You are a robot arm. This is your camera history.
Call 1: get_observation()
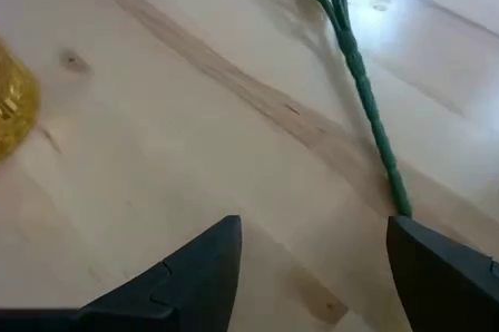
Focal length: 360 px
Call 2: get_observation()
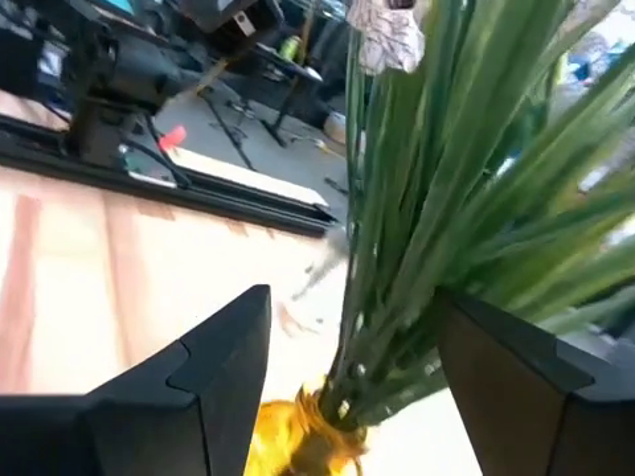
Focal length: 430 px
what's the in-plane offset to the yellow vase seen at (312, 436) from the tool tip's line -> Move 1.4 cm left and 5.6 cm down to align with the yellow vase seen at (312, 436).
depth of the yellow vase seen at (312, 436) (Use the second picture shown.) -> 14.1 cm or so.
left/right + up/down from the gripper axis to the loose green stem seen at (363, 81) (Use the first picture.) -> Jog 2.1 cm right and 3.8 cm up.
